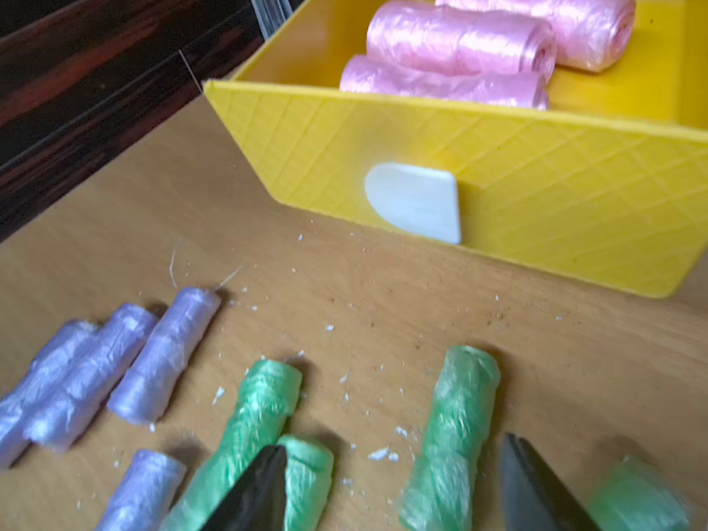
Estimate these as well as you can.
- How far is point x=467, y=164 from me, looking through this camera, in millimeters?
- 137 mm
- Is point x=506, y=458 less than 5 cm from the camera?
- No
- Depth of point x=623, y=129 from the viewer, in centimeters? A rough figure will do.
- 10 cm
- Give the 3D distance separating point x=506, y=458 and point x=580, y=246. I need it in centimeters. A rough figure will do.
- 8 cm
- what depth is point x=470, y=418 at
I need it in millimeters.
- 237 mm
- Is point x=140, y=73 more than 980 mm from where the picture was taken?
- No
